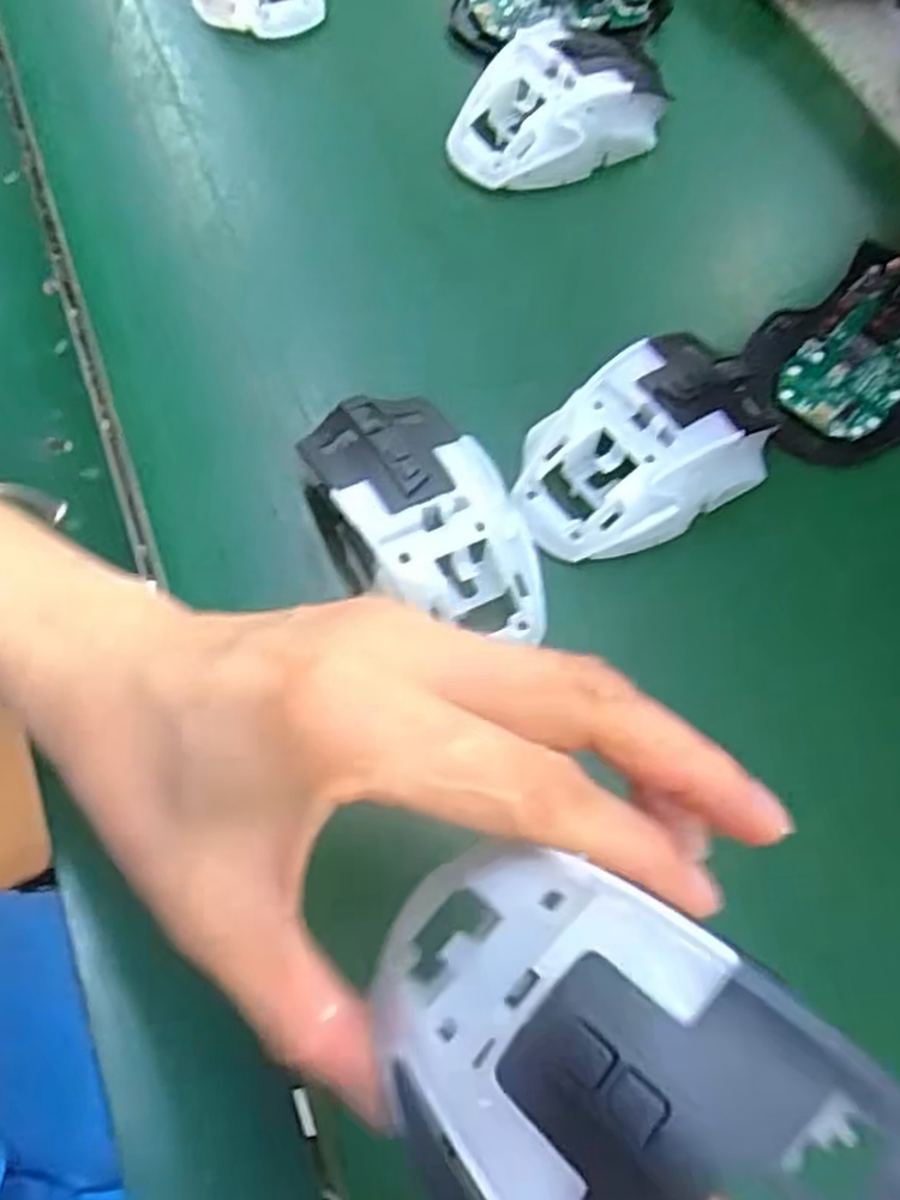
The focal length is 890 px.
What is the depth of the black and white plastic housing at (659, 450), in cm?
32.8
